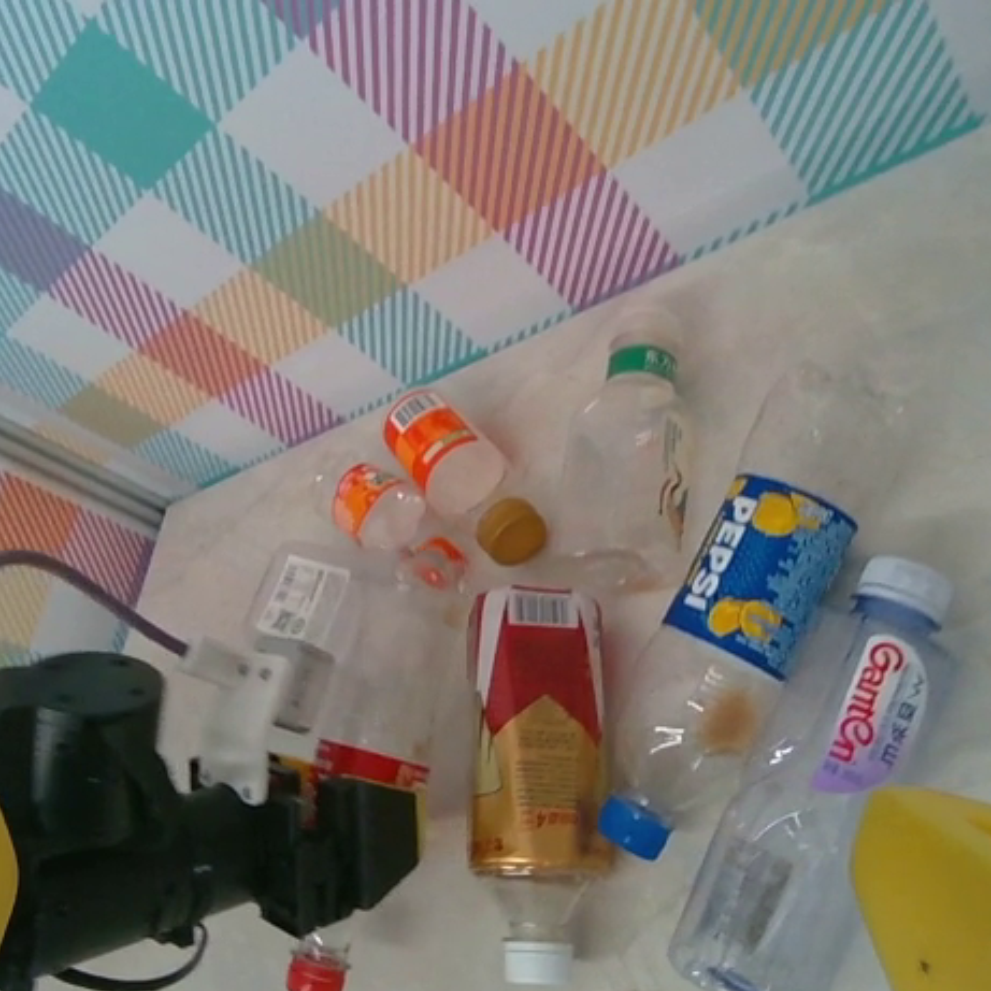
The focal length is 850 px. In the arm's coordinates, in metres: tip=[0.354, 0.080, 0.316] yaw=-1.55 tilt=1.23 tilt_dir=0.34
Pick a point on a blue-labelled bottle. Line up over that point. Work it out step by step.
Blue-labelled bottle: at (820, 452)
Spot straight below the gripper: right of the image
Error right in the image ≈ 0.010 m, ignoring height (the point only appears left of the landing spot because of the viewpoint)
Error up in the image ≈ 0.221 m
Image right, in the arm's axes = (cos(yaw), sin(yaw)) = (cos(-1.55), sin(-1.55)) = (0.021, -1.000)
Image up, in the arm's axes = (-sin(yaw), cos(yaw)) = (1.000, 0.021)
Move = error right × image right + error up × image up = 0.010 × (0.021, -1.000) + 0.221 × (1.000, 0.021) = (0.221, -0.005) m
New position = tip + move = (0.354, 0.080) + (0.221, -0.005) = (0.575, 0.075) m
Distance to move = √(0.221² + (-0.005)²) = 0.221 m
Lined up before the move (within 0.02 m)? 0.221 ≥ 0.02, so no
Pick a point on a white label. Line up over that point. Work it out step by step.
White label: at (527, 607)
Spot straight below the gripper: right of the image
Error right in the image ≈ -0.140 m
Error up in the image ≈ 0.195 m
Image right, in the arm's axes = (cos(yaw), sin(yaw)) = (cos(-1.55), sin(-1.55)) = (0.021, -1.000)
Image up, in the arm's axes = (-sin(yaw), cos(yaw)) = (1.000, 0.021)
Move = error right × image right + error up × image up = -0.140 × (0.021, -1.000) + 0.195 × (1.000, 0.021) = (0.192, 0.144) m
New position = tip + move = (0.354, 0.080) + (0.192, 0.144) = (0.546, 0.224) m
Distance to move = √(0.192² + 0.144²) = 0.240 m
Lined up before the move (within 0.02 m)? 0.240 ≥ 0.02, so no
